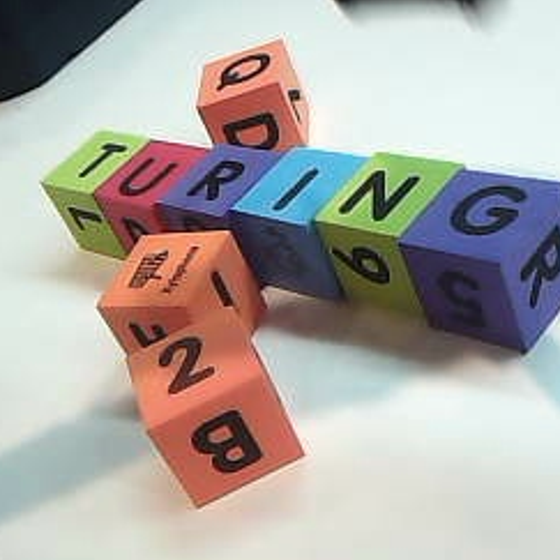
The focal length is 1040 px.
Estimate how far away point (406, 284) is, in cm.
45.0
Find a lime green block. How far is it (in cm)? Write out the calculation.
Location: (367, 217)
Opposite edges: (360, 301), (399, 154)
Apparent size = sqrt((399 - 360)^2 + (301 - 154)^2) = 152 px
Physical size: about 6.8 cm
Distance from the camera = focal length * physical size / apparent size = 1040 * 6.8 / 152 = 46.5 cm
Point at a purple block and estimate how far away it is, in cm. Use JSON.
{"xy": [496, 259], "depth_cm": 39.8}
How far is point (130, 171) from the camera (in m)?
0.563
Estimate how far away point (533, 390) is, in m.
0.409
